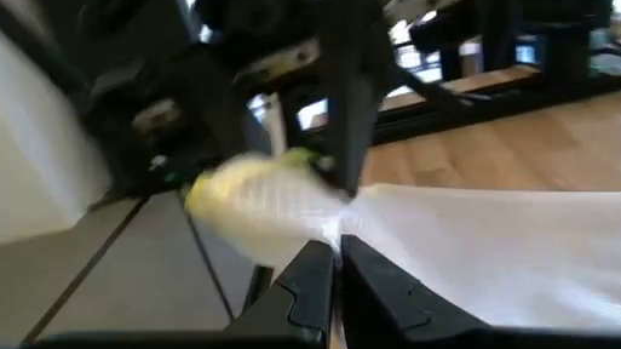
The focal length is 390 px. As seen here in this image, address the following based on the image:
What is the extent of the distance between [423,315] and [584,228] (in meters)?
0.306

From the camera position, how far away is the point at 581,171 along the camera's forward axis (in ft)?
1.194

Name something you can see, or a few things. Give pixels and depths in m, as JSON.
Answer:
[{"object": "bubble mailer", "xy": [482, 258], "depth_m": 0.302}]

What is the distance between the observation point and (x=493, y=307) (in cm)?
26.1

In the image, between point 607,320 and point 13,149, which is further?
point 13,149

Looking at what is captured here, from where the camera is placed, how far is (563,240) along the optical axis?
29.7 cm

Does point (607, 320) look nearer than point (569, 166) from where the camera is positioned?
Yes

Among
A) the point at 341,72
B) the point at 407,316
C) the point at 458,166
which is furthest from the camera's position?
the point at 458,166

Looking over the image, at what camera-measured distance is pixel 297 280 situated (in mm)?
75

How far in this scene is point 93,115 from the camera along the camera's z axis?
0.199 m

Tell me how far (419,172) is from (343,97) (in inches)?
12.05

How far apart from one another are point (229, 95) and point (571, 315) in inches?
9.44

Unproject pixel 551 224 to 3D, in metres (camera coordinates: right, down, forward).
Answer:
(0.190, 0.040, 0.313)

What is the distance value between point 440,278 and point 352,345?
22.9 cm

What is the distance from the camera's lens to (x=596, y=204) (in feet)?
1.043

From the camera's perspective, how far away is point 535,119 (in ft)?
1.562

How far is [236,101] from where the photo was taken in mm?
180

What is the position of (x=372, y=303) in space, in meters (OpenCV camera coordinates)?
(0.011, 0.023, 0.071)
